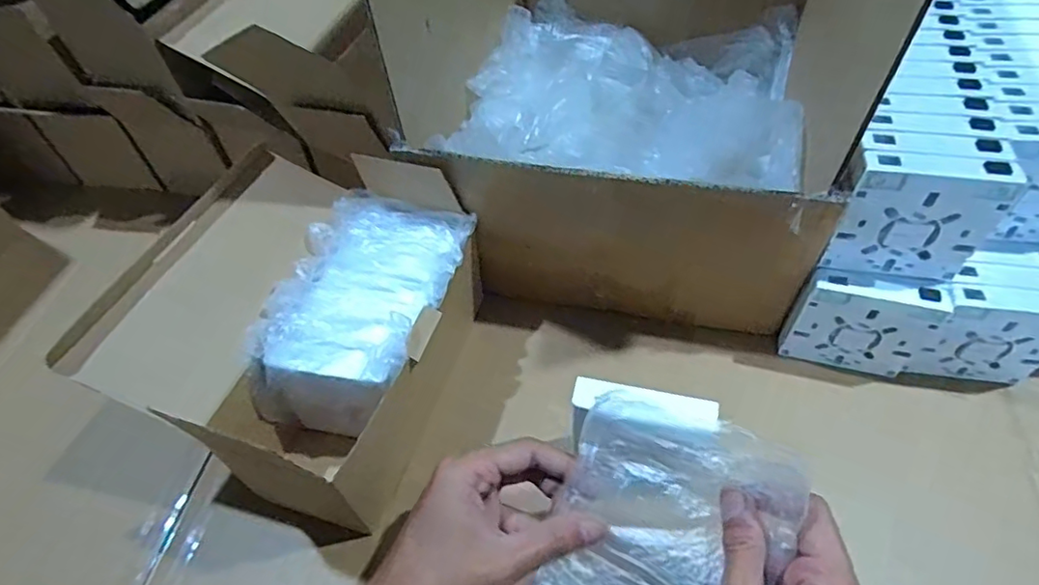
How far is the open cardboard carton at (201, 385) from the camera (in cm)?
42.2
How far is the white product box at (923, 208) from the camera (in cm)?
37.4
